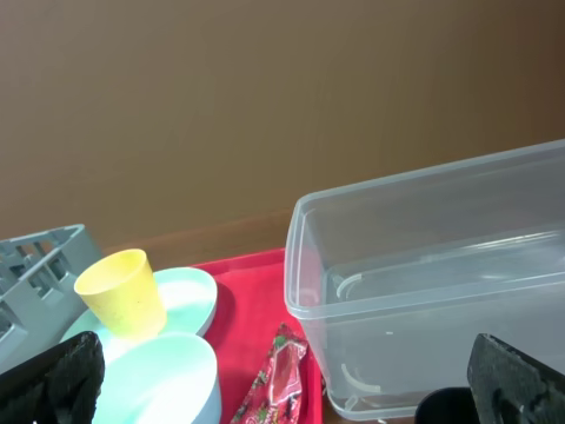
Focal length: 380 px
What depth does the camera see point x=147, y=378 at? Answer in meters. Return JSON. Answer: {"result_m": 0.335}
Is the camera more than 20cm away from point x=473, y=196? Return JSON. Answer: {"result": true}
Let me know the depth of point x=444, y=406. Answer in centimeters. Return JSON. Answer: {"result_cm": 22.3}
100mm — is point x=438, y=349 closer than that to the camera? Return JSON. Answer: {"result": false}
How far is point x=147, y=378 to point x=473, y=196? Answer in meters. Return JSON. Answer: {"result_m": 0.346}
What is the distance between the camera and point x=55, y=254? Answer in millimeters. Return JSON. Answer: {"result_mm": 458}
